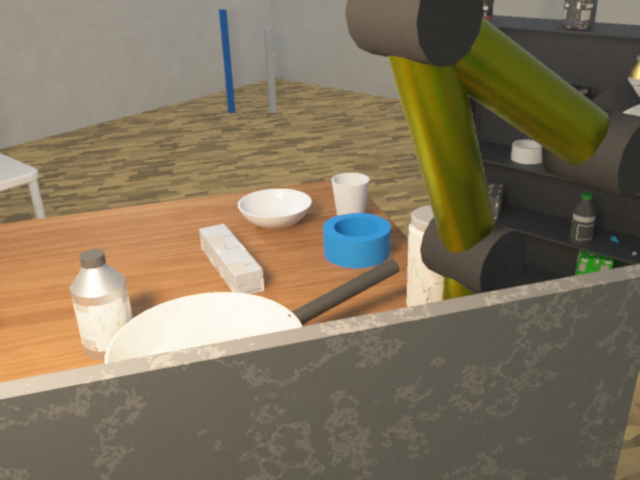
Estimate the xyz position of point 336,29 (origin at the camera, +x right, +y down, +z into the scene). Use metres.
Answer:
(0.117, -1.489, 4.630)

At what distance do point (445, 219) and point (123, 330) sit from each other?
1.429 ft

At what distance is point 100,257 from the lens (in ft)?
2.66

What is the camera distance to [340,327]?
0.53m

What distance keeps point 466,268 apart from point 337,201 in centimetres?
53.6

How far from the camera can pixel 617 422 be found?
661 millimetres

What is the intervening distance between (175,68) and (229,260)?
3778mm

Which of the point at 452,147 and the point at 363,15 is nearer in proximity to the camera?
the point at 363,15

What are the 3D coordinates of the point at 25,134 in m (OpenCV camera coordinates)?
(-1.722, -0.617, 3.825)

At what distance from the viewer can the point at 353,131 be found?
383.8cm

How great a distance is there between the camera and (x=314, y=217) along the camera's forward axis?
1.23 m

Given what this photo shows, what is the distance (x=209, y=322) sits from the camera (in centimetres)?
90.0

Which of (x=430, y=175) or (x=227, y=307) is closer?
(x=430, y=175)

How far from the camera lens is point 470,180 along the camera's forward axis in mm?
620

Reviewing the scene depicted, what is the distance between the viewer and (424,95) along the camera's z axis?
0.56 metres

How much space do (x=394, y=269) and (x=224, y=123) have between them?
3333 mm

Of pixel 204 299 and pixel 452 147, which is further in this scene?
pixel 204 299

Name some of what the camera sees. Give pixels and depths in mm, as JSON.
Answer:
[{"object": "bottle", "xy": [99, 303], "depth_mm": 811}, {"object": "bowl", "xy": [274, 207], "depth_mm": 1256}]
